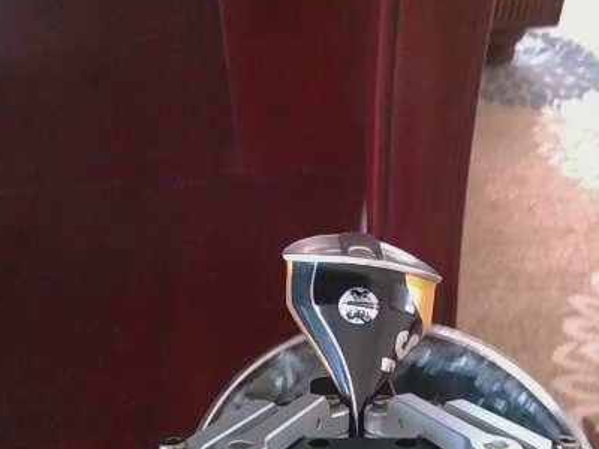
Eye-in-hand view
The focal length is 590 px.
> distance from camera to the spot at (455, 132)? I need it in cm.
Depth: 39.9 cm.
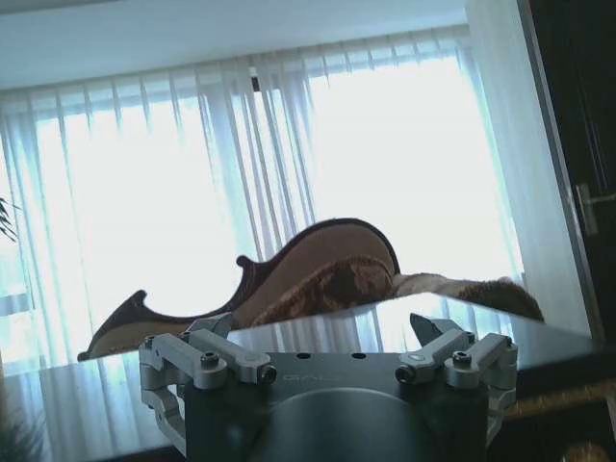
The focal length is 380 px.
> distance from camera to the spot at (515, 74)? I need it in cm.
Depth: 195.5 cm.
